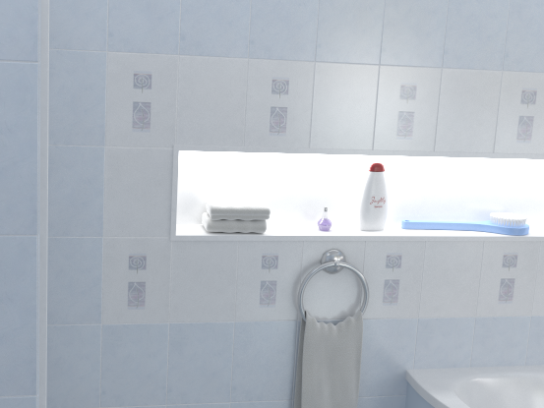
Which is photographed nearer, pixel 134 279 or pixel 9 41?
pixel 9 41

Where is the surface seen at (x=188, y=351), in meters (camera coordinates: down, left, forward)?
(0.57, 0.32, 3.33)

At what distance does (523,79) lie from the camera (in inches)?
136

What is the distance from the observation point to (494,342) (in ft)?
12.0

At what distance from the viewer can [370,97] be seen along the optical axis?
130 inches

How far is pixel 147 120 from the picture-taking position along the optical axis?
312cm

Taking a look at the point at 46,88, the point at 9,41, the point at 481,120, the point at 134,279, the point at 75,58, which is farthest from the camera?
the point at 481,120

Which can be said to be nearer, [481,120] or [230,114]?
[230,114]

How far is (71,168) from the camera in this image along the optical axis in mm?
3090

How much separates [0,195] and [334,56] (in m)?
1.84

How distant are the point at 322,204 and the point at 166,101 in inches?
31.8

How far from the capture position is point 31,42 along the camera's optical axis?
1617 millimetres

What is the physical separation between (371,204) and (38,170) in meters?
2.00

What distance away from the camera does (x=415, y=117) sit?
3.38 metres

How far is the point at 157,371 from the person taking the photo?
3.31 meters

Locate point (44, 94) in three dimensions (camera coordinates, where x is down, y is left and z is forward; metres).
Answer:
(-0.23, 0.48, 1.84)

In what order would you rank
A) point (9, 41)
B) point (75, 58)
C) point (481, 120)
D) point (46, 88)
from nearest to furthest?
1. point (9, 41)
2. point (46, 88)
3. point (75, 58)
4. point (481, 120)

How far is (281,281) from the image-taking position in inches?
133

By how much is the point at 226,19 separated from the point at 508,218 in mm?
1414

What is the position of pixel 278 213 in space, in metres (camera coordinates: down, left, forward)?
(0.04, -0.03, 3.52)

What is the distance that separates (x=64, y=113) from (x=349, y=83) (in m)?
1.05

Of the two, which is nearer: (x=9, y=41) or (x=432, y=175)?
(x=9, y=41)

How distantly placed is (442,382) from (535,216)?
0.87 meters
